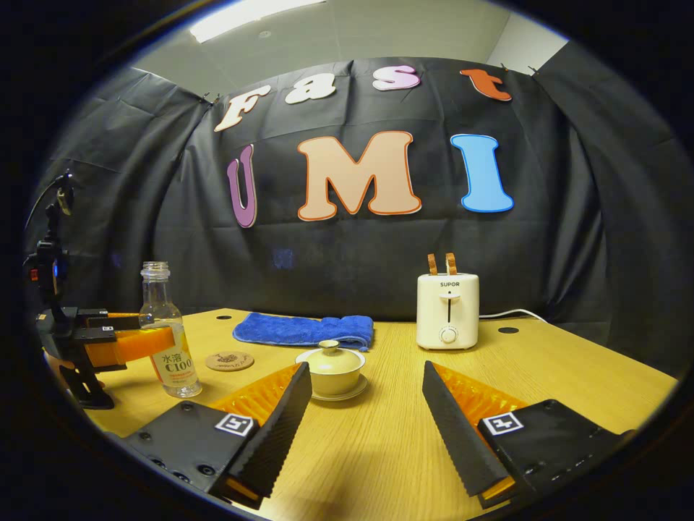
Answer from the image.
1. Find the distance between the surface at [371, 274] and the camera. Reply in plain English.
In camera coordinates, the surface at [371, 274] has a depth of 0.701 meters.
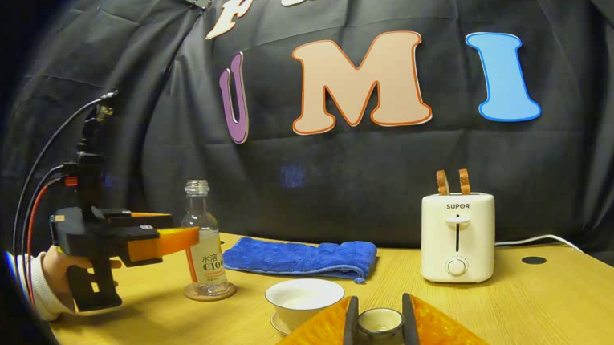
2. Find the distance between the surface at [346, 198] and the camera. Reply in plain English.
In camera coordinates, the surface at [346, 198] has a depth of 0.702 meters.
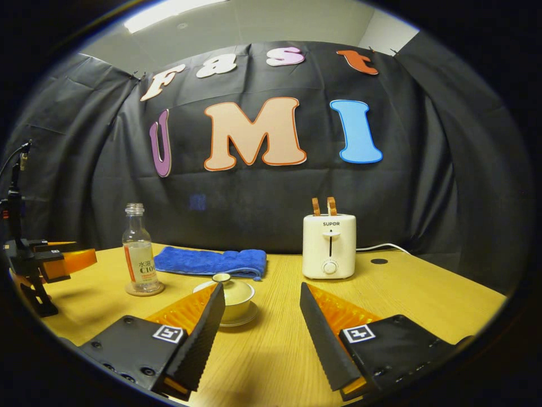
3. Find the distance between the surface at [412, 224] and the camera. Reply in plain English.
In camera coordinates, the surface at [412, 224] has a depth of 0.532 meters.
